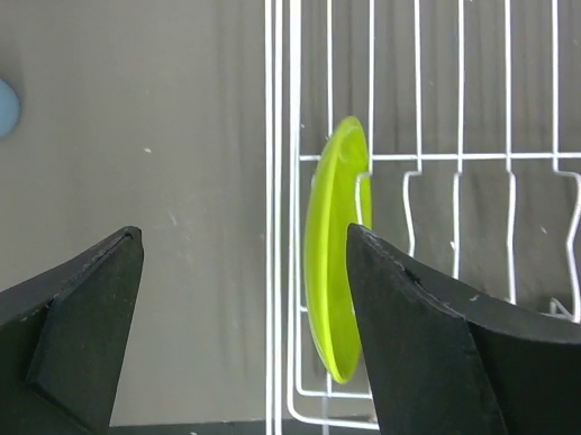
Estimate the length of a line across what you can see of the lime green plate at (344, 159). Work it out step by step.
Physical size ~ 12.8 cm
Edge pixels: (326, 367), (347, 118)
Size in pixels = sqrt((347 - 326)**2 + (367 - 118)**2) = 250 px
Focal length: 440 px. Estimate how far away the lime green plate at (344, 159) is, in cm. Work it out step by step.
Distance from the camera = focal length * physical size / size in pixels = 440 * 12.8 / 250 = 22.5 cm
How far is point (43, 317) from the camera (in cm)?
7.8
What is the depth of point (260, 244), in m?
0.350
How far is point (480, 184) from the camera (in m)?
0.320
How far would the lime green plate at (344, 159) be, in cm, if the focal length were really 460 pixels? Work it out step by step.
Distance from the camera = focal length * physical size / size in pixels = 460 * 12.8 / 250 = 23.6 cm
